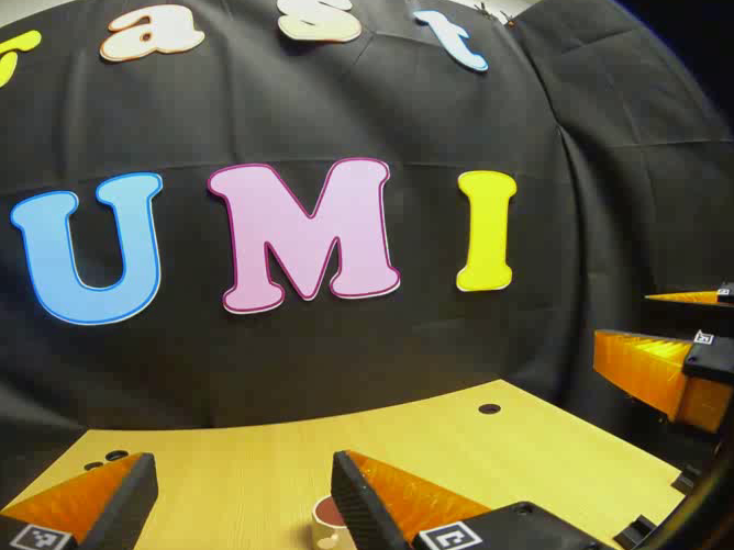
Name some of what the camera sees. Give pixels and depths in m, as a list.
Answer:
- wooden desk (246, 492): 0.447 m
- cup (331, 534): 0.287 m

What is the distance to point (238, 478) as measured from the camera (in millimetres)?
485

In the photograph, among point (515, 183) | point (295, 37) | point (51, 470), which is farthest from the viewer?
point (515, 183)

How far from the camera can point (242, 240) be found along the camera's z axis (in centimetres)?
60.4

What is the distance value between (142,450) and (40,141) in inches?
30.31

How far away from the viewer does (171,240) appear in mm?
558

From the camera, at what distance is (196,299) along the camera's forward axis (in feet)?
1.934

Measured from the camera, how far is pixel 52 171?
44.0 cm

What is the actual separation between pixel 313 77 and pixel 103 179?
47.5 cm

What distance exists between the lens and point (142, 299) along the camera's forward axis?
1.782 feet

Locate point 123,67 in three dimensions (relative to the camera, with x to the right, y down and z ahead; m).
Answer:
(-0.427, -0.506, 0.470)

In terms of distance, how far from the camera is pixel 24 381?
440 millimetres

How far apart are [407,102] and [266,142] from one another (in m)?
0.329

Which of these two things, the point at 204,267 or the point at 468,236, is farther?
the point at 468,236

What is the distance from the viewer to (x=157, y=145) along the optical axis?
20.50 inches

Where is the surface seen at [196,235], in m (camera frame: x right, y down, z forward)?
(-0.301, -0.086, 0.574)

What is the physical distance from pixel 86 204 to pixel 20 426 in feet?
1.967

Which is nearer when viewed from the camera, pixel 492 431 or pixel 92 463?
pixel 92 463
